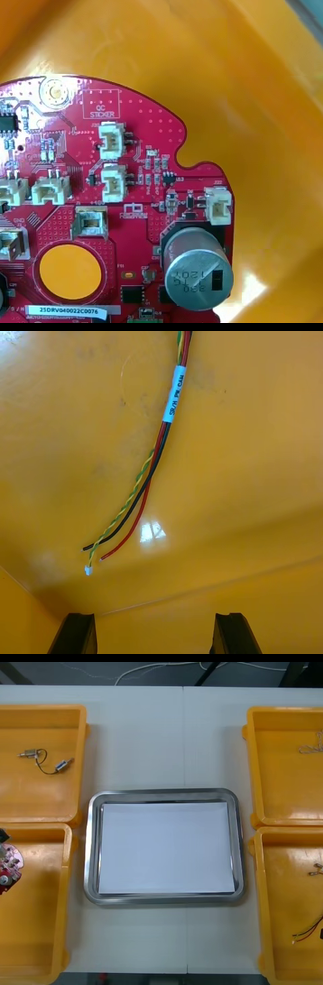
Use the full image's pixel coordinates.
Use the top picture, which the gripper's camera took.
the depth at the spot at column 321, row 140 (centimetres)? Approximately 19.3 cm.
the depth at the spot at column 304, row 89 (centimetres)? Approximately 15.2 cm.
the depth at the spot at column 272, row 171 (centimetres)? Approximately 22.2 cm.
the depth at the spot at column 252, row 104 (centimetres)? Approximately 21.2 cm.
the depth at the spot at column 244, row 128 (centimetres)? Approximately 21.5 cm.
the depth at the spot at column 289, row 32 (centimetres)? Approximately 14.4 cm.
